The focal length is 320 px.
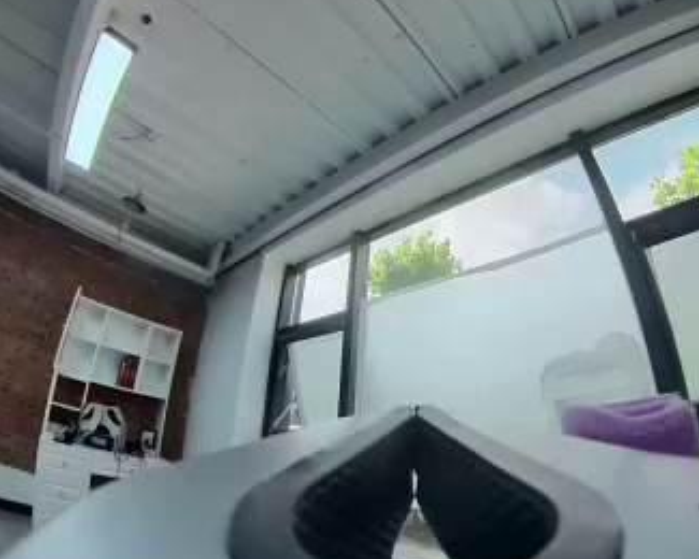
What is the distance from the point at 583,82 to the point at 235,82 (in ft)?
6.161

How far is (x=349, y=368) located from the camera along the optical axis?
6.715ft

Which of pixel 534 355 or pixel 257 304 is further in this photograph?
pixel 257 304

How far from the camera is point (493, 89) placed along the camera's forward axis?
141.8cm

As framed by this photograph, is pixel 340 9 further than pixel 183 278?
No

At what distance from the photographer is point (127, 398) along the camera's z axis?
8.505 ft

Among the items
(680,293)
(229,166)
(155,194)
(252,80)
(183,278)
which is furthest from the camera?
(183,278)

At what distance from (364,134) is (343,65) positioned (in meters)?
0.496

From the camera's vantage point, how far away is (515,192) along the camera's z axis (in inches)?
64.28

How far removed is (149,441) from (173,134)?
246.2cm

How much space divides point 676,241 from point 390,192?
159.0 cm

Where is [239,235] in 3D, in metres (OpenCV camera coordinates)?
(-1.094, -0.423, 3.191)

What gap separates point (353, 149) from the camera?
2062mm

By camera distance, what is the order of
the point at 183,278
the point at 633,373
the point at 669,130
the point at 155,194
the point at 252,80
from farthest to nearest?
the point at 183,278 → the point at 155,194 → the point at 252,80 → the point at 669,130 → the point at 633,373

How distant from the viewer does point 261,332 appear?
270.5 cm

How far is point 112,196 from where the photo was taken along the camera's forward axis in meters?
2.711

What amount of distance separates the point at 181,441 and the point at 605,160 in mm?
3918

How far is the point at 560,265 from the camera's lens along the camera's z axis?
132.3 cm

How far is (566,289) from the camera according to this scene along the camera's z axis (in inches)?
50.02

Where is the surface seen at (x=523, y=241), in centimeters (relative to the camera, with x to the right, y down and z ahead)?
(89.6, -18.6, 150.7)

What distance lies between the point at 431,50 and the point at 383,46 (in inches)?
9.60

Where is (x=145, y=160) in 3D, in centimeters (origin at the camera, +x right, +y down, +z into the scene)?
(-161.0, -87.8, 227.9)

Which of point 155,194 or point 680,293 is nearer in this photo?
point 680,293
